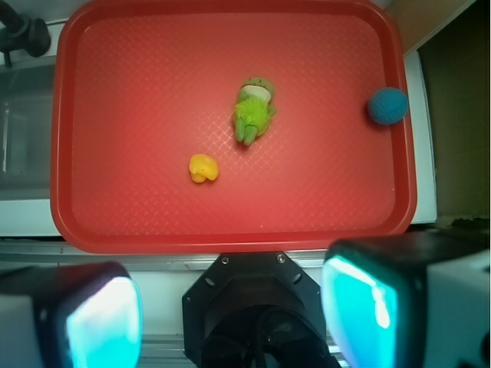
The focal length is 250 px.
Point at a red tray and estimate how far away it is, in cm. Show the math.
Pixel: (77, 222)
Endpoints: (52, 127), (410, 127)
Apparent size = 410 - 52 = 358 px
True size ≈ 40.5 cm
Distance = focal length * true size / apparent size = 250 * 40.5 / 358 = 28.3 cm
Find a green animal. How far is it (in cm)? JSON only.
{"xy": [253, 111], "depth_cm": 25.5}
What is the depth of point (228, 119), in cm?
28.9
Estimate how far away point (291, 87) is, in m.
0.293
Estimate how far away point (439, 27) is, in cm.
22.6
